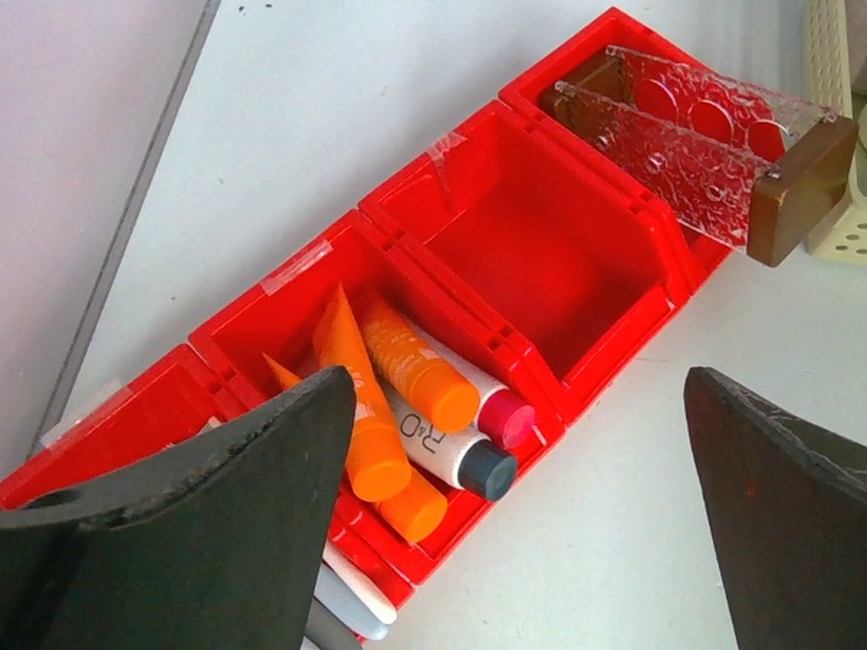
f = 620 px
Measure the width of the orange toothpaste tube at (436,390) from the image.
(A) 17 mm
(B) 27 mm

B

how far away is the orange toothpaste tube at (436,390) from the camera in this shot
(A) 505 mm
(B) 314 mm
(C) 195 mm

B

